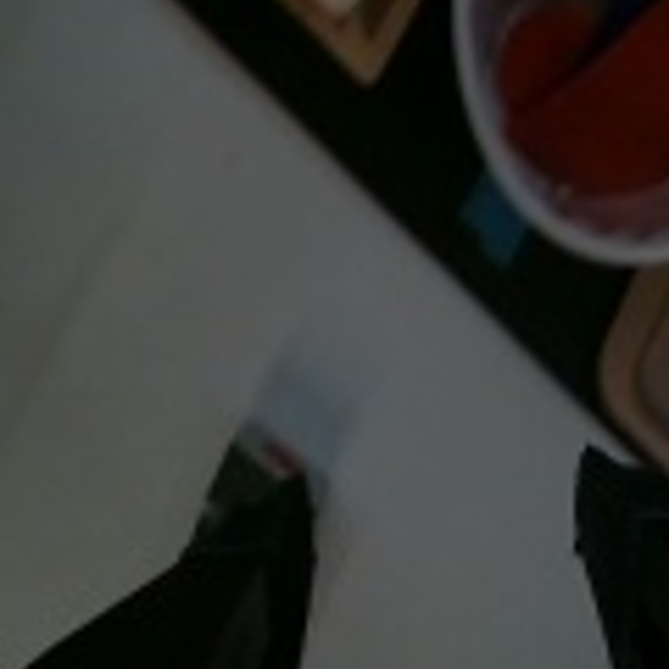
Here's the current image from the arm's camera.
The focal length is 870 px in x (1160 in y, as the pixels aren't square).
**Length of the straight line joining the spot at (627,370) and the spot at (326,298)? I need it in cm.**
12.2 cm

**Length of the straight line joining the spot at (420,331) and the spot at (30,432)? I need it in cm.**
16.4 cm

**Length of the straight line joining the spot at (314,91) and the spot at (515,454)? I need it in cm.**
13.6 cm

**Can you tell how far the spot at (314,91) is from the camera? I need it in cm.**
35.1 cm

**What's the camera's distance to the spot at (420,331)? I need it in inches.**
13.9 in

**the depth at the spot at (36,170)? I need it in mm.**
363 mm

